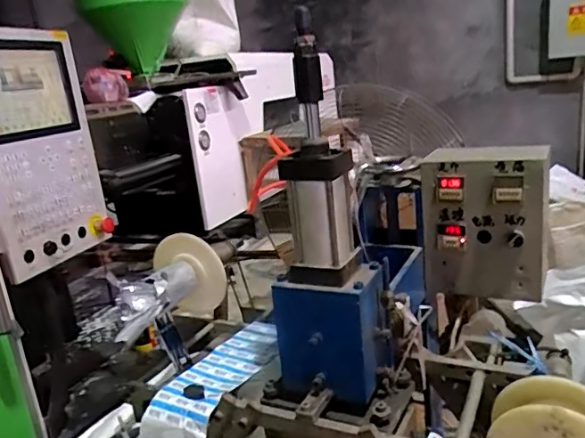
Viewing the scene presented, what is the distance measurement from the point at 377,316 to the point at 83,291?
63.61 inches

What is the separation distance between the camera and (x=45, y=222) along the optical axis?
1.076m

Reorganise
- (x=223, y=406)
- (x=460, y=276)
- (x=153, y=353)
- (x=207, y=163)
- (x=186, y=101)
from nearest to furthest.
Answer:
(x=223, y=406), (x=460, y=276), (x=153, y=353), (x=186, y=101), (x=207, y=163)

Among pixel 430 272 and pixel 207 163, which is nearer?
pixel 430 272

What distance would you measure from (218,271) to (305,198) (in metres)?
0.234

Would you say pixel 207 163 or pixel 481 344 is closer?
pixel 481 344

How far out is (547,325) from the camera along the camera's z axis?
1.851 meters

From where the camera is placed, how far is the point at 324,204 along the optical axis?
648 millimetres

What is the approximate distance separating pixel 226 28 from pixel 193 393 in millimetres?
1857

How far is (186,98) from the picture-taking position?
1972mm

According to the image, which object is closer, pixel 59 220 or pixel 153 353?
pixel 59 220

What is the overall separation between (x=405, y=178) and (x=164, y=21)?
1.285 m

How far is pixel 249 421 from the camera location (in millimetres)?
706

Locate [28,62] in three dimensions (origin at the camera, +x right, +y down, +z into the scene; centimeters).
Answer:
(-49.6, -29.4, 97.6)

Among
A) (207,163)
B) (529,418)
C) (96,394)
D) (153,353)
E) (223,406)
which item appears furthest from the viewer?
(207,163)

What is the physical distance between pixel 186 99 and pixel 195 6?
41.5cm

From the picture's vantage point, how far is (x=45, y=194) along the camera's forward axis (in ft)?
3.455

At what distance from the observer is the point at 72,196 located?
3.795ft

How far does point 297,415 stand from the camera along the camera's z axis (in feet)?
2.227

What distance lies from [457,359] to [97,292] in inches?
63.23

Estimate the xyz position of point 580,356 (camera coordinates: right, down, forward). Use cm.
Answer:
(96.7, 46.2, 173.8)

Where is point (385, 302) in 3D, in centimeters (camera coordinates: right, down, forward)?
(12.4, 11.1, 69.2)

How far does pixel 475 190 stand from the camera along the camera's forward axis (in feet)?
2.868
